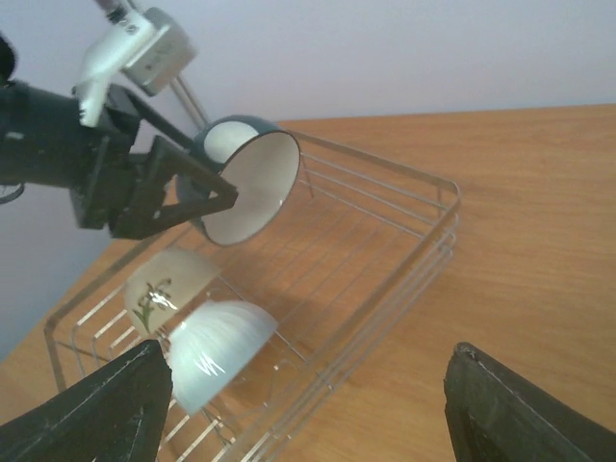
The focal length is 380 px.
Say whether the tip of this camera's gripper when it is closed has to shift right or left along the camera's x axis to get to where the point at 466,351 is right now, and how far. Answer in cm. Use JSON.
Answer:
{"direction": "right", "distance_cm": 3.5}

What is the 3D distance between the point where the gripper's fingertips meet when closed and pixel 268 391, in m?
0.344

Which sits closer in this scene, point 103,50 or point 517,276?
point 103,50

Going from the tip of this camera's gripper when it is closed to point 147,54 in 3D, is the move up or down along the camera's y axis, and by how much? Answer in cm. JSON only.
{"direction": "up", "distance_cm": 13.3}

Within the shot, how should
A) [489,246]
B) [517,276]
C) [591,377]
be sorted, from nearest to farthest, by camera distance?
[591,377], [517,276], [489,246]

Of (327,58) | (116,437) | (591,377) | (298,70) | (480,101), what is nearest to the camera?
(116,437)

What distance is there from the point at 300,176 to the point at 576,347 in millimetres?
448

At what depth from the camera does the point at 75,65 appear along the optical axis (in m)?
0.698

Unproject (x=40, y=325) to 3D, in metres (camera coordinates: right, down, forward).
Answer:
(-0.451, 0.166, 0.638)

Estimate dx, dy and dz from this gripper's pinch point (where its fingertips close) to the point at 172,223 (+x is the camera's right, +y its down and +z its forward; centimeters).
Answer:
(-9.1, -3.7, 16.1)

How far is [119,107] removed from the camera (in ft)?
0.769

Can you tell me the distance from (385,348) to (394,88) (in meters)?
0.438

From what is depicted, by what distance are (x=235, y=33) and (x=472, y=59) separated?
0.412m

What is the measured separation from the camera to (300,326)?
44.5 centimetres

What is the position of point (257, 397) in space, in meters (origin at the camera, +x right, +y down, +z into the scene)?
(-0.051, 0.181, 0.405)

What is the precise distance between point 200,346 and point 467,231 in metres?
0.324

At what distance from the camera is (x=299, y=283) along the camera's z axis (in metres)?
0.490

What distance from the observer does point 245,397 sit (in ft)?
1.342

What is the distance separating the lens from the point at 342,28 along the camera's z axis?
0.587 metres

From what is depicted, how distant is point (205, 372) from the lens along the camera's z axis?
0.314 meters

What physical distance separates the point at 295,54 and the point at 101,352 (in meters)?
0.573

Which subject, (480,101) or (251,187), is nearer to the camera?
(251,187)

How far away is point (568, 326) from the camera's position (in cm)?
33.9

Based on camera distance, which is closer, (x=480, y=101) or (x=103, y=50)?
(x=103, y=50)

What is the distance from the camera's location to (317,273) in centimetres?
49.1

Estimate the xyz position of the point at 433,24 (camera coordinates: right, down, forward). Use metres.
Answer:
(0.179, -0.284, 0.522)

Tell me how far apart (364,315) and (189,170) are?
0.587 feet
